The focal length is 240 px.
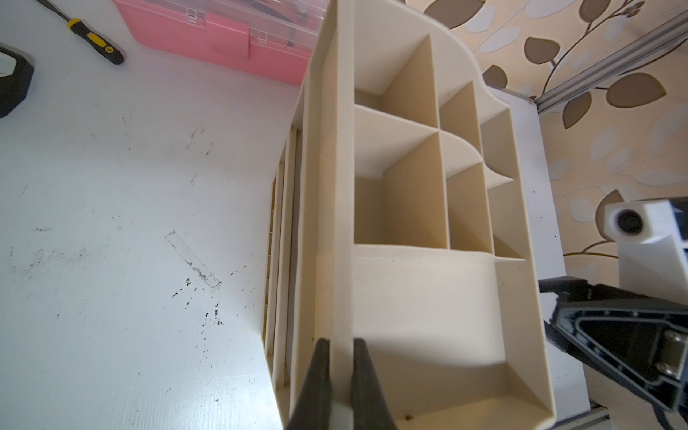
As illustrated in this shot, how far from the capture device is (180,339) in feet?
0.95

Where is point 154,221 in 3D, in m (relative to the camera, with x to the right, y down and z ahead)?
(-0.237, 0.008, 0.301)

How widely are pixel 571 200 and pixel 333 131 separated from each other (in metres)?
0.83

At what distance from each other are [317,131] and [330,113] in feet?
0.07

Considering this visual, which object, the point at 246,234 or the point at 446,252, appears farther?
the point at 246,234

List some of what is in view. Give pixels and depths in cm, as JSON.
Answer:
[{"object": "yellow-handled screwdriver", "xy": [93, 39], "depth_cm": 29.9}]

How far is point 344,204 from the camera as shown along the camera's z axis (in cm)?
8.8

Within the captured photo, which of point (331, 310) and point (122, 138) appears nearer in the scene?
point (331, 310)

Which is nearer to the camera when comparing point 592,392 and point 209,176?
point 209,176

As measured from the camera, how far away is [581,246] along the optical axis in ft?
2.08

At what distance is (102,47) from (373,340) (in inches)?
17.60

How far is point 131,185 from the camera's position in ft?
0.98

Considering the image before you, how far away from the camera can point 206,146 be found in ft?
1.12

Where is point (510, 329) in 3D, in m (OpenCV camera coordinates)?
(0.126, 0.081, 0.186)

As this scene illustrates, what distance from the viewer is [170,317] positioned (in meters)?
0.29

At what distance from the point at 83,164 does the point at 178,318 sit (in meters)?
0.20

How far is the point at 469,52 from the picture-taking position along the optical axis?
17.2cm

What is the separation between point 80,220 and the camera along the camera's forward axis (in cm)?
27.5
